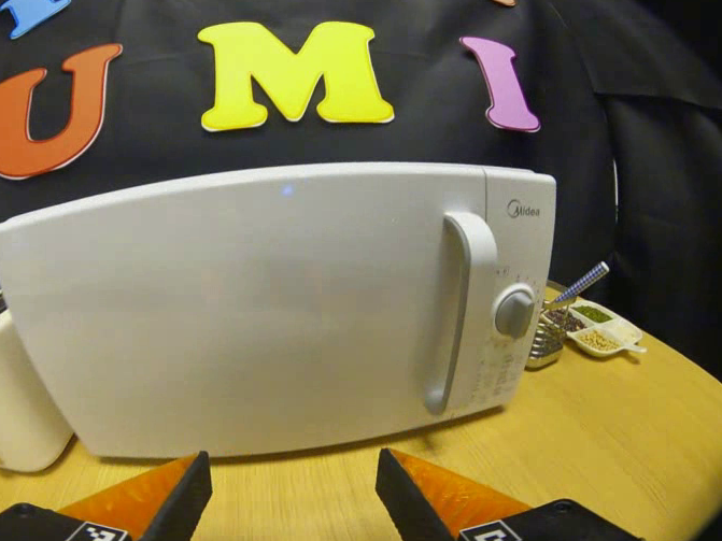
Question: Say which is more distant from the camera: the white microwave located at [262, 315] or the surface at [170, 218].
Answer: white microwave located at [262, 315]

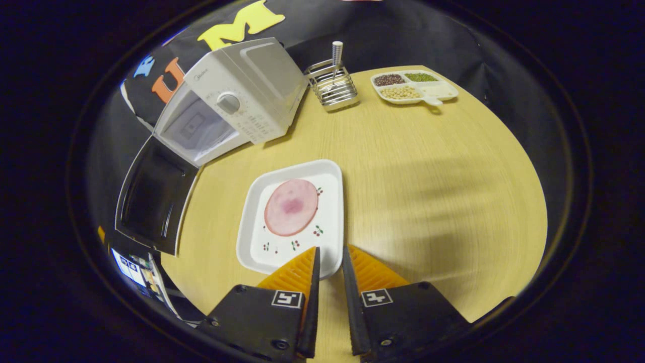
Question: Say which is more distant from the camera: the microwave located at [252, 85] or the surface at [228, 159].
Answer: surface at [228, 159]

